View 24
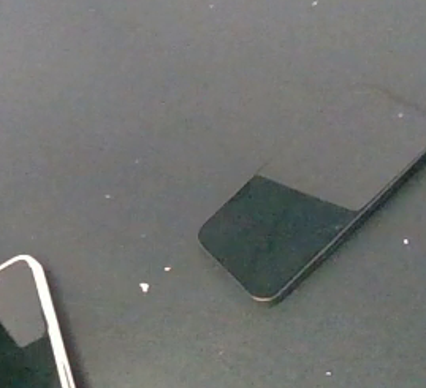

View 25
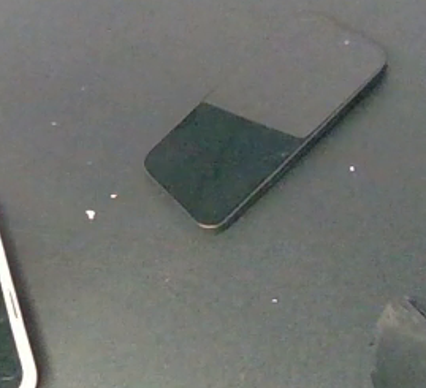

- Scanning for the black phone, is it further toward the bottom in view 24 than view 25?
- Yes.
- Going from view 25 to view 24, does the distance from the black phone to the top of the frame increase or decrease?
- Increase.
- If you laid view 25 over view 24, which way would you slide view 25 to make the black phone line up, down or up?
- Down.
